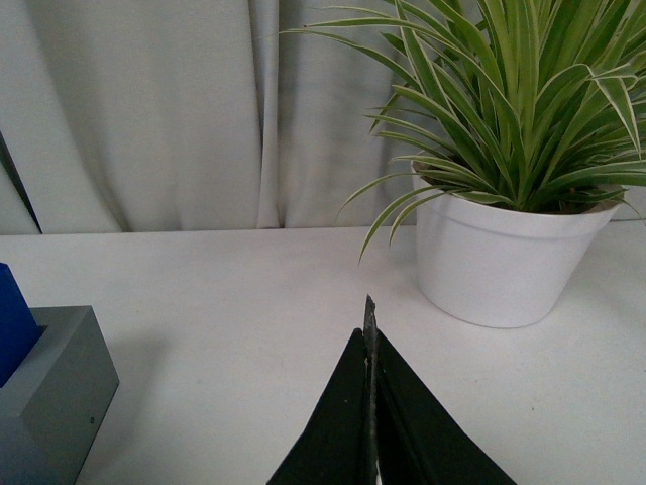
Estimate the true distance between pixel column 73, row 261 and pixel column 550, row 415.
~52.5 cm
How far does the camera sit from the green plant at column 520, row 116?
~30.1 cm
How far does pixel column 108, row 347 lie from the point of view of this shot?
~36.0 cm
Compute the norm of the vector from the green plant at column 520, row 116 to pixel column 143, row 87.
~37.3 cm
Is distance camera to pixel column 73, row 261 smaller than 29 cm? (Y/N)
N
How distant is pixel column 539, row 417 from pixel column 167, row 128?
~46.0 cm
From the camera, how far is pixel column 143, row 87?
~43.0 cm
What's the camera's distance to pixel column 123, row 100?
~43.9 cm
